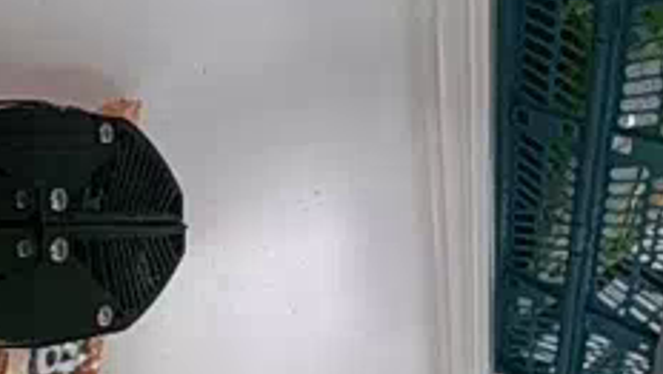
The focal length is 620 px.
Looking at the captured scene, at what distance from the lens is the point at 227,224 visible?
275mm

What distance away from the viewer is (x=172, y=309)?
27.0 centimetres

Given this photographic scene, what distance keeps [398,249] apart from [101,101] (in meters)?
0.189

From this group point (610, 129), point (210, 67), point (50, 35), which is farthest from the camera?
point (610, 129)

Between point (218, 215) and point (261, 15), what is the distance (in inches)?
3.35

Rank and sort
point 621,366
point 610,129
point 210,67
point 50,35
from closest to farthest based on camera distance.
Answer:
point 50,35, point 210,67, point 610,129, point 621,366

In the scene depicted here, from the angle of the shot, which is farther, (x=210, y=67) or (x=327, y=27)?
(x=327, y=27)

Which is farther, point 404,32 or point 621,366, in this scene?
point 621,366

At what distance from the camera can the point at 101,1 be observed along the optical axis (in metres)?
0.217

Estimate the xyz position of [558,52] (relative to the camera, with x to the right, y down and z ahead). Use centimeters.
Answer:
(12.3, -7.3, 33.2)

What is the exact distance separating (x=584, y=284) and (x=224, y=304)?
21.6 cm

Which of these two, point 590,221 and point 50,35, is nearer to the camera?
point 50,35

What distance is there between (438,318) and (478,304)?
0.124 feet

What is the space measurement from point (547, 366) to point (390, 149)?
0.215m

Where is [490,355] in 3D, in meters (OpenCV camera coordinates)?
(0.100, 0.107, 0.381)

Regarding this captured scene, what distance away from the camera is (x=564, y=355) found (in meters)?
0.391

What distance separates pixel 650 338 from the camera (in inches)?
13.60

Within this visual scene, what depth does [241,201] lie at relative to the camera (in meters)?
0.277

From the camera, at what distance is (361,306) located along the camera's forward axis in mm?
349

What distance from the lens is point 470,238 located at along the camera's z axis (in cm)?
34.5

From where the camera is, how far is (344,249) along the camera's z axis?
0.327m

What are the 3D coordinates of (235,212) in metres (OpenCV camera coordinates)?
(-0.041, 0.012, 0.276)

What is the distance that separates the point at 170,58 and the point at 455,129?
0.493 ft
